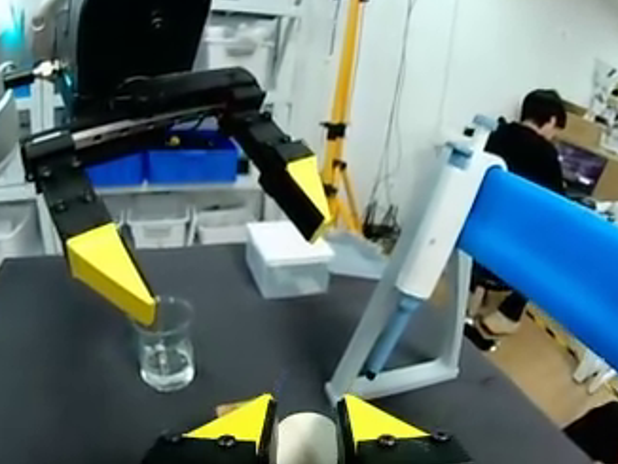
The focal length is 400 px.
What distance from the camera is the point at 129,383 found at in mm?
377

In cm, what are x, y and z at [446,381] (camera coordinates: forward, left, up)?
(43.2, -16.4, -17.6)

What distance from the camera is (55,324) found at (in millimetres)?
440

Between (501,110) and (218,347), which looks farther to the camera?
(501,110)

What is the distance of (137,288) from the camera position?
0.129 metres

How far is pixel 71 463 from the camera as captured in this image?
0.268 meters

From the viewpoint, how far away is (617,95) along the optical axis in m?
3.265

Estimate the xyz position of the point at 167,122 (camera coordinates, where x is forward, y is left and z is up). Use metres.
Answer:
(0.197, 0.074, 0.059)

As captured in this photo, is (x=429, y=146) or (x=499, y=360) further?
(x=429, y=146)

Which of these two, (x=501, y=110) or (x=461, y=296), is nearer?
(x=461, y=296)

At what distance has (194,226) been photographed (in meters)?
1.951

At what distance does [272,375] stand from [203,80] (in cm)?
32.8

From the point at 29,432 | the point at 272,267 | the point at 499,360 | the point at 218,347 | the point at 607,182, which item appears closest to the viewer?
the point at 29,432

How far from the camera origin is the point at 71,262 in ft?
0.426

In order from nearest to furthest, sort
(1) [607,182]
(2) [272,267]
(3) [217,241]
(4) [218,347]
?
(4) [218,347], (2) [272,267], (3) [217,241], (1) [607,182]

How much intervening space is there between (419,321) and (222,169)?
4.537 feet

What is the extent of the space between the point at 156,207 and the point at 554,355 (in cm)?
222.2

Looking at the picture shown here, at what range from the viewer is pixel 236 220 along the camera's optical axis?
2143 millimetres

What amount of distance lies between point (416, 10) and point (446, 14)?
262mm

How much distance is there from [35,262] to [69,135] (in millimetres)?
559

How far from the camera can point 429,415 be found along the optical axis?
1.247ft

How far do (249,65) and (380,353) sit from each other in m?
1.628

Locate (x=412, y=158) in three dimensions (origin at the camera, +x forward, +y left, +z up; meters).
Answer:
(2.746, -0.729, 0.529)
